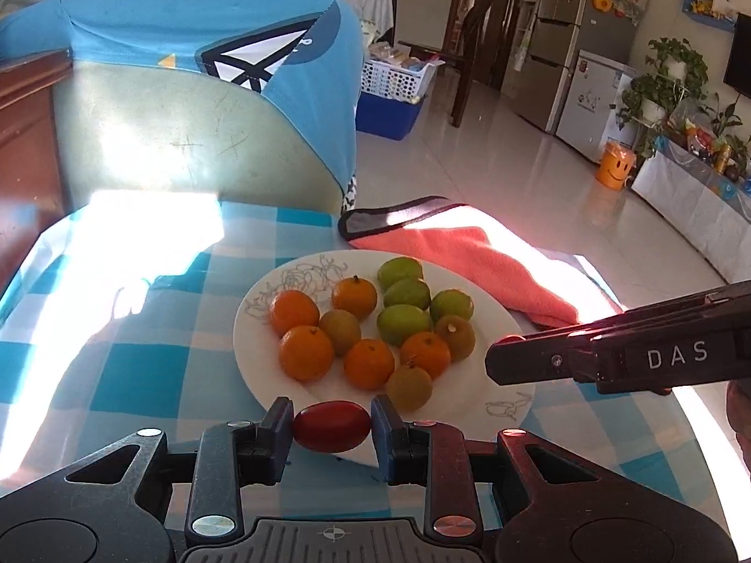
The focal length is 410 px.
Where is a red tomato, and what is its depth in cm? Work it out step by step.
Location: (332, 425)
Edge pixels: (328, 401), (335, 453)
Size in the image = sqrt((335 - 328)^2 + (453 - 401)^2) = 52 px
True size ≈ 1.9 cm
Depth = focal length * true size / size in the image = 410 * 1.9 / 52 = 15.0 cm
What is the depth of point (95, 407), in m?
0.21
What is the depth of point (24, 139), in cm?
26.6
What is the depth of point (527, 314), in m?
0.33
